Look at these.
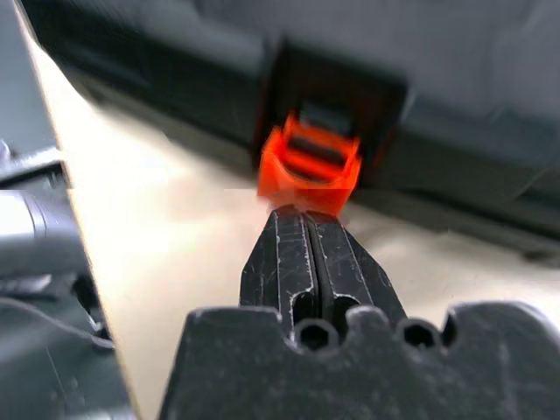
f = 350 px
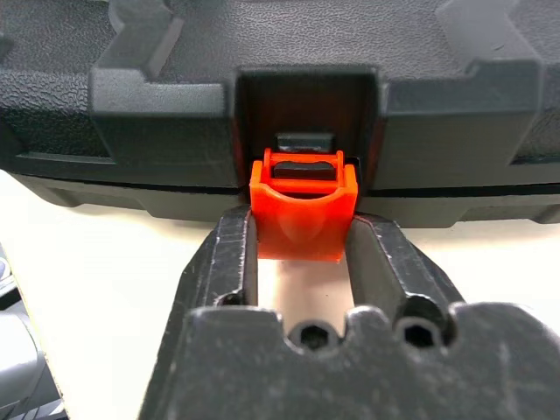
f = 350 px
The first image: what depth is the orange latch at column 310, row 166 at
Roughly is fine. about 0.10 m
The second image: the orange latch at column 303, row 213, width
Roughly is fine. about 0.03 m
